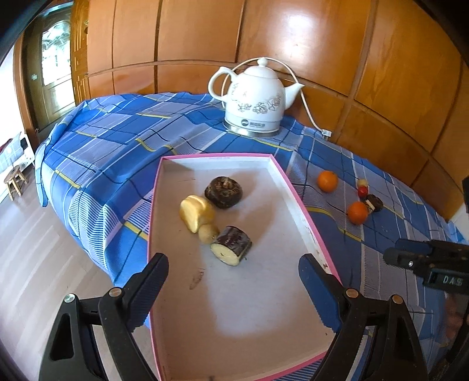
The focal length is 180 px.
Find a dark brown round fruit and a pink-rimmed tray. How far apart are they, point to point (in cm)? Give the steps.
Dark brown round fruit: pixel (223, 191), depth: about 22.9 cm
Pink-rimmed tray: pixel (248, 320), depth: about 14.7 cm
Gap across the image: about 13.1 cm
Depth gap = 22.9 - 14.7 = 8.2 cm
Total distance = sqrt(gap across the image^2 + depth gap^2) = sqrt(13.1^2 + 8.2^2) = 15.5 cm
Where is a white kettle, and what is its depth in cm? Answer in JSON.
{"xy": [256, 99], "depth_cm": 34.0}
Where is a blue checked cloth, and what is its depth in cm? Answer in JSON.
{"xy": [98, 160], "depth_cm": 28.4}
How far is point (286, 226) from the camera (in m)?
0.23
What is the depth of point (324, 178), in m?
0.29
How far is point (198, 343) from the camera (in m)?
0.13
